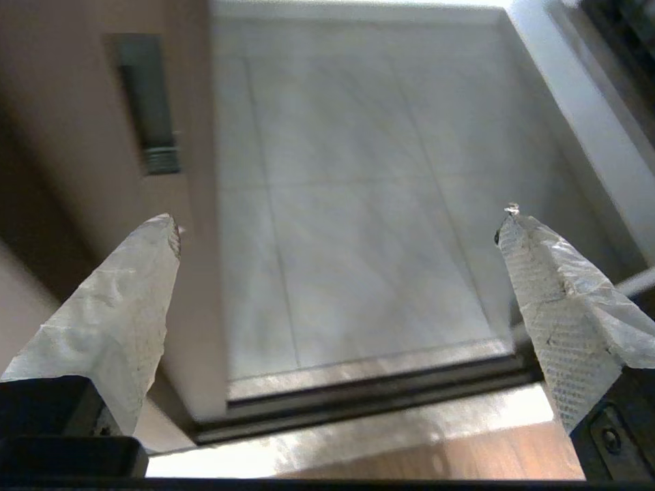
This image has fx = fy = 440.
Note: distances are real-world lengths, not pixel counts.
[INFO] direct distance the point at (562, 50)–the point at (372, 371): 1.4 m
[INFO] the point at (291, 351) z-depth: 1.2 m
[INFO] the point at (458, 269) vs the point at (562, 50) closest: The point at (458, 269)
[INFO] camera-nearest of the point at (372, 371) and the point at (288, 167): The point at (372, 371)
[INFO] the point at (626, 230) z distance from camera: 1.5 m
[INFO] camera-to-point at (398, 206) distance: 1.5 m
